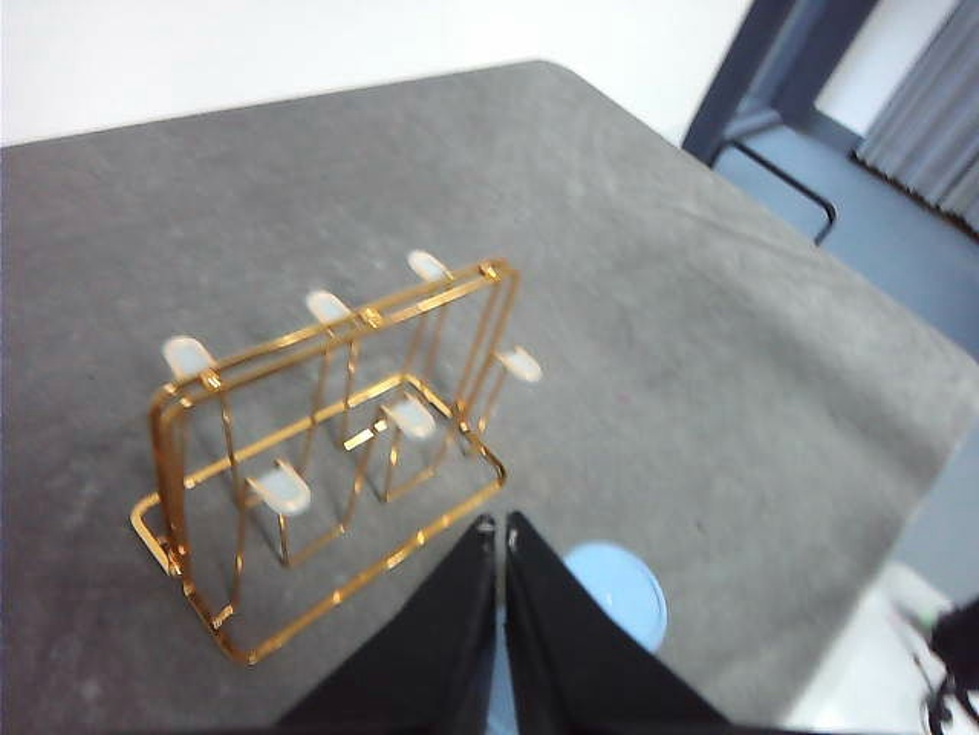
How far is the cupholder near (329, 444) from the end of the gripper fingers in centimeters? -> 42.4 cm
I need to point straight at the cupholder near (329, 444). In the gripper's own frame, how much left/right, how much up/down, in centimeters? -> left 13.1 cm, then down 16.7 cm
